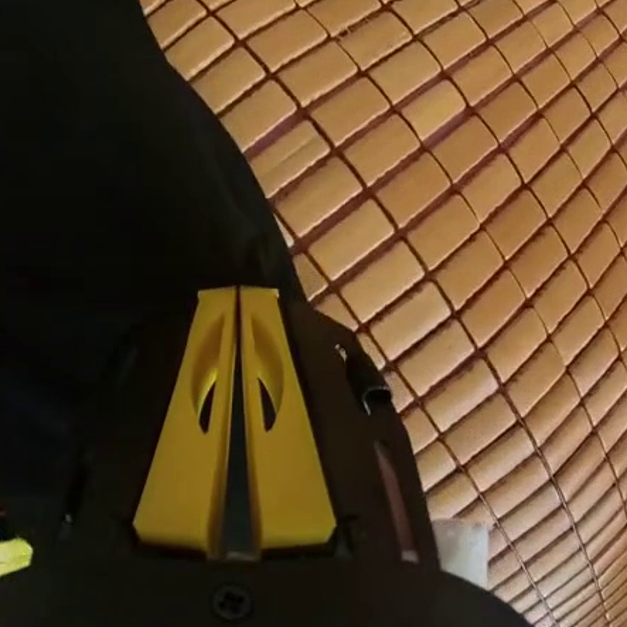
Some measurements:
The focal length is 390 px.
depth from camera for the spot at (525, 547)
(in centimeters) Its depth is about 20.4cm.
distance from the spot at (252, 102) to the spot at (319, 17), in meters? Around 0.059m, point to point.
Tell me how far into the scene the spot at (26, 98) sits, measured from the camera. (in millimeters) About 139mm from the camera.
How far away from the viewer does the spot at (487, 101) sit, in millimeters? It's 181mm away.
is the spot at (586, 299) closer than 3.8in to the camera no
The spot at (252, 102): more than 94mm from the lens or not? yes
